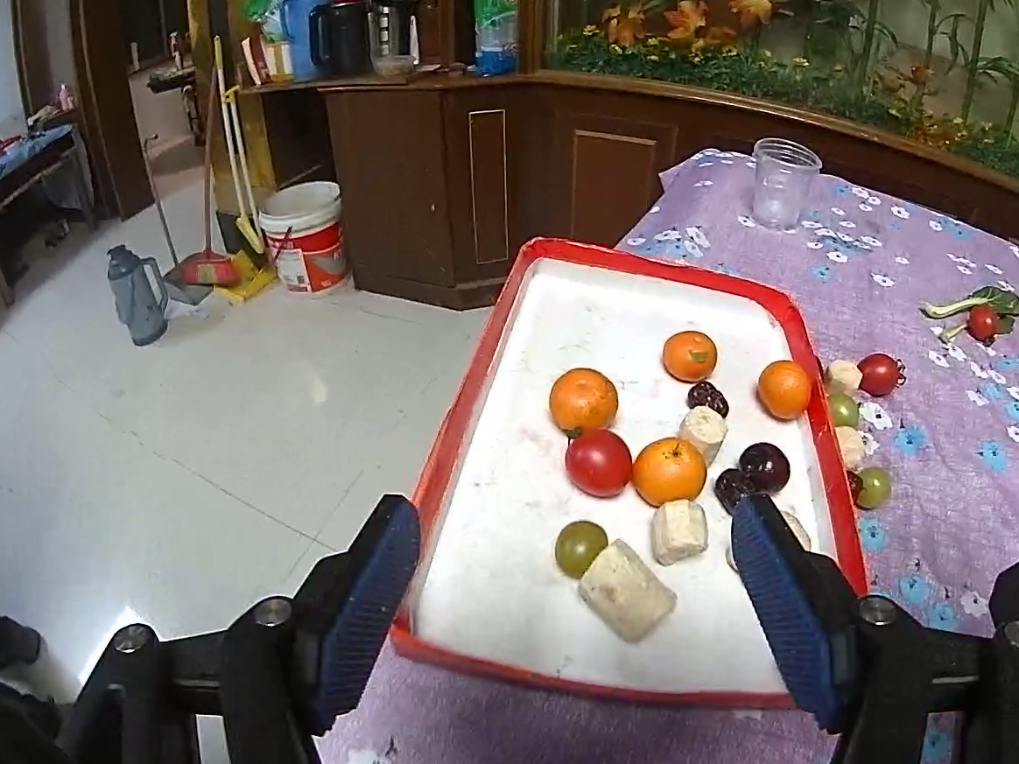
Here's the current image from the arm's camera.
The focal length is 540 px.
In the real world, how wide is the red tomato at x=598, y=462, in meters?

Looks like 0.032 meters.

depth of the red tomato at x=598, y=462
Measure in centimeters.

Close to 25.3 centimeters.

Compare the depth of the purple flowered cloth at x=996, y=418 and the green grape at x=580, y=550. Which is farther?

the purple flowered cloth

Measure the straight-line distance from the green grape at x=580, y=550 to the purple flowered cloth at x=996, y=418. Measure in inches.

Around 13.9 inches, point to point.

